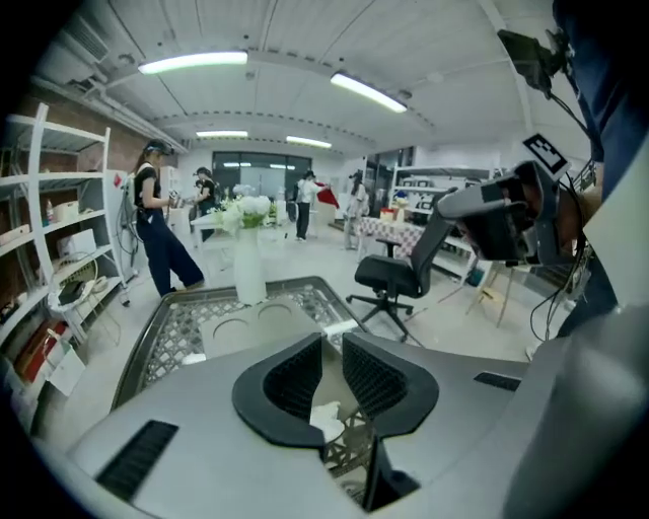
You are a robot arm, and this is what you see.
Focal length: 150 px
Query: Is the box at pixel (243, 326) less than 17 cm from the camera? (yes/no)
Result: no
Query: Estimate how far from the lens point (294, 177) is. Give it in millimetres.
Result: 4998
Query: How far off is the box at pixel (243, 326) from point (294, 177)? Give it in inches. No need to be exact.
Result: 223
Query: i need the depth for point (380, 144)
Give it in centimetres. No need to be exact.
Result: 390
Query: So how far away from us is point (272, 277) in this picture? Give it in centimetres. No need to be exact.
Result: 192
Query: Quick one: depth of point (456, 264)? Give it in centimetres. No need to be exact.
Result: 222
